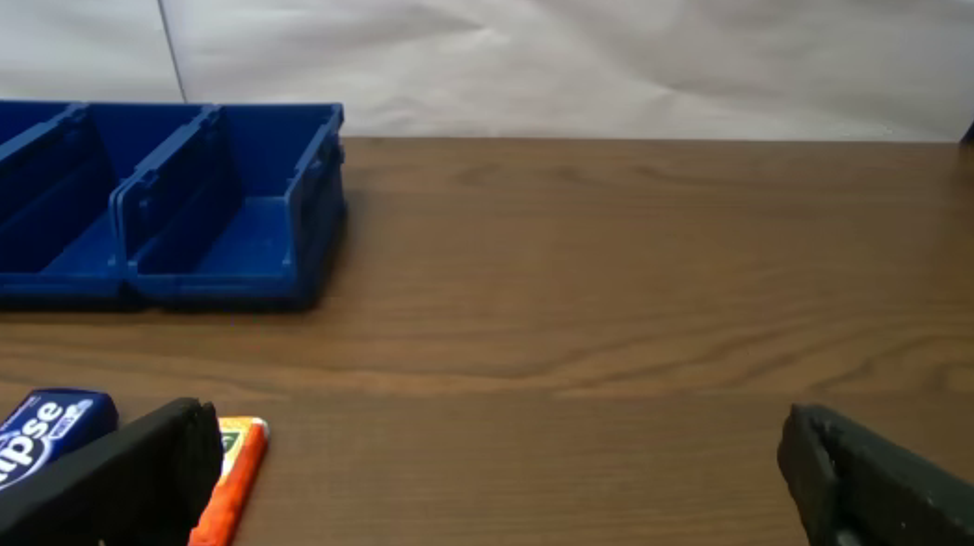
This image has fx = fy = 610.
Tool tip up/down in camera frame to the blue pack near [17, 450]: Down.
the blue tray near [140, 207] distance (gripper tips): 329 millimeters.
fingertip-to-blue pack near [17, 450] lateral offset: 206 millimeters left.
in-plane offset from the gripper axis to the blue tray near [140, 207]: 215 millimeters left, 84 millimeters down.
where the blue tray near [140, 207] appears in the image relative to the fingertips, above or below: Above.
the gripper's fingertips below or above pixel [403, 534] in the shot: Above.
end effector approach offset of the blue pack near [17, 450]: 99 millimeters.
